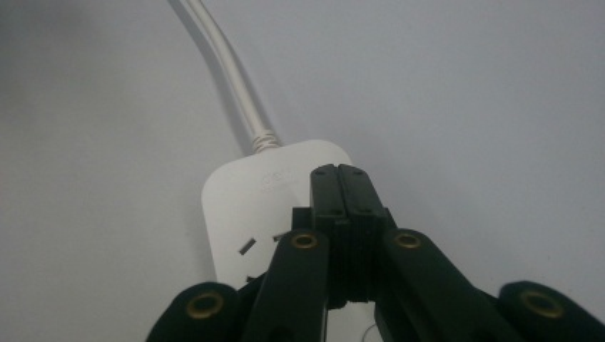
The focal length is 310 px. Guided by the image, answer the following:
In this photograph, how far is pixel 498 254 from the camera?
156 mm

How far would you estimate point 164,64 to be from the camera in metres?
0.204

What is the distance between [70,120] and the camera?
7.22 inches

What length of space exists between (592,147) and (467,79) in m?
0.082

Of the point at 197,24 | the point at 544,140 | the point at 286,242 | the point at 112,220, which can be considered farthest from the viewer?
the point at 197,24

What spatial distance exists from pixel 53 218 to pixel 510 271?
0.765 ft

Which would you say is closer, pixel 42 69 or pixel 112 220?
pixel 112 220

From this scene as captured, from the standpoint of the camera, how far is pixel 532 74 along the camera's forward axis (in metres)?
0.206

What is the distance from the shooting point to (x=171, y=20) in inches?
8.71

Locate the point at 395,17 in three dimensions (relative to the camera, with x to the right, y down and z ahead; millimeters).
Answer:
(70, -114, 227)

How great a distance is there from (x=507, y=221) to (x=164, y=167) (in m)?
0.188

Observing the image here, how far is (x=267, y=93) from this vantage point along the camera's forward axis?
7.73 inches

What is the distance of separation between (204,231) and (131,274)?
0.127 ft

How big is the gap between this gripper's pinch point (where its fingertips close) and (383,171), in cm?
7.3

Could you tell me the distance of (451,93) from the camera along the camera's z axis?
0.199 meters

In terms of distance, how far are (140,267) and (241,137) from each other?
86mm

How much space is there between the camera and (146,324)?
0.139m

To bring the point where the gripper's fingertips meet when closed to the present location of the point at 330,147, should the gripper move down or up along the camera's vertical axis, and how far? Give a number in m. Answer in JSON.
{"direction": "up", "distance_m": 0.020}

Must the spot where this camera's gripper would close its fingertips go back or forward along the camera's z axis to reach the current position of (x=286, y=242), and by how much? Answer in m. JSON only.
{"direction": "back", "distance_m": 0.041}

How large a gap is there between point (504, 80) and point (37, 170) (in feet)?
0.946

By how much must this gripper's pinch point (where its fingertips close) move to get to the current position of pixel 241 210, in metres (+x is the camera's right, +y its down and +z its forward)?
(-0.034, 0.008, 0.018)

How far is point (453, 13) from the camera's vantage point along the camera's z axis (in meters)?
0.229

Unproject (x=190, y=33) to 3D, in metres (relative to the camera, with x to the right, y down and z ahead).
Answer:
(-0.078, -0.097, 0.216)

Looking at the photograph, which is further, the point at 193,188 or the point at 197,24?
the point at 197,24

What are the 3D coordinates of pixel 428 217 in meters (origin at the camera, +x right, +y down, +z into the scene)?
(0.068, 0.024, 0.164)

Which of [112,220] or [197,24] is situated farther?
[197,24]

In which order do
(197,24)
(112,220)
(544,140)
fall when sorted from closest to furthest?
(112,220), (544,140), (197,24)
